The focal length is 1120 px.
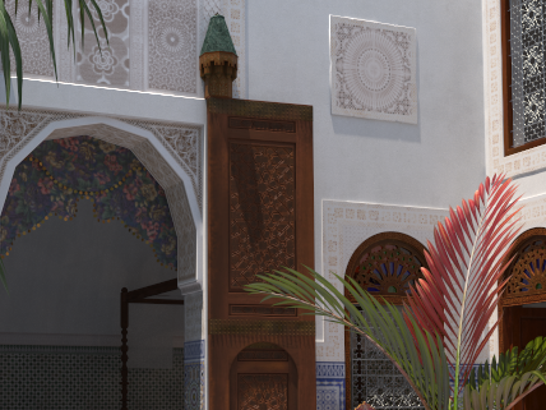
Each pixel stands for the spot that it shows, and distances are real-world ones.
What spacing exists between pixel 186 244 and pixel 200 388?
0.76 metres

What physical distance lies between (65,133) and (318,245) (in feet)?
4.76

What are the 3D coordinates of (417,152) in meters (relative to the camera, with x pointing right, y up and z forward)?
(0.81, 0.28, 6.37)

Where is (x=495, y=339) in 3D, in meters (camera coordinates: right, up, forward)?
(1.25, -0.76, 6.34)

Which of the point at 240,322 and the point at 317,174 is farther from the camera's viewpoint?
the point at 317,174

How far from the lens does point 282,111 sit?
19.3ft

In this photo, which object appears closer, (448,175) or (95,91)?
(95,91)

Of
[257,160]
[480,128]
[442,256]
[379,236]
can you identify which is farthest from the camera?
[480,128]

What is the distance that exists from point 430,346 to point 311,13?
2.12m

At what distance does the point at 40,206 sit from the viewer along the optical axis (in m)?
5.62

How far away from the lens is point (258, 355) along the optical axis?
562 centimetres

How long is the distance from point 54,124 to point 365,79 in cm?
180

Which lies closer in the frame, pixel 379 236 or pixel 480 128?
pixel 379 236

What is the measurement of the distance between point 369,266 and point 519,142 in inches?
46.0

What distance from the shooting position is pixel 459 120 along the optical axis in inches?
257

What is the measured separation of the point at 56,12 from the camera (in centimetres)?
553

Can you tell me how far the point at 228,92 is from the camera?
578 centimetres

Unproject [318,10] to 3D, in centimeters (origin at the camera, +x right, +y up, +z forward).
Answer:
(24, 104, 622)

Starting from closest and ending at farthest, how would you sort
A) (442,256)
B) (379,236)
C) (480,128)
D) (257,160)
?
1. (442,256)
2. (257,160)
3. (379,236)
4. (480,128)

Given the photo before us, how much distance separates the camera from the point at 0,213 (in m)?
5.24

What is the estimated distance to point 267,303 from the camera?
5.67 meters

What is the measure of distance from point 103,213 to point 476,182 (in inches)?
85.9

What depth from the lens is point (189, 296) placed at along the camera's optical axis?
19.0 feet
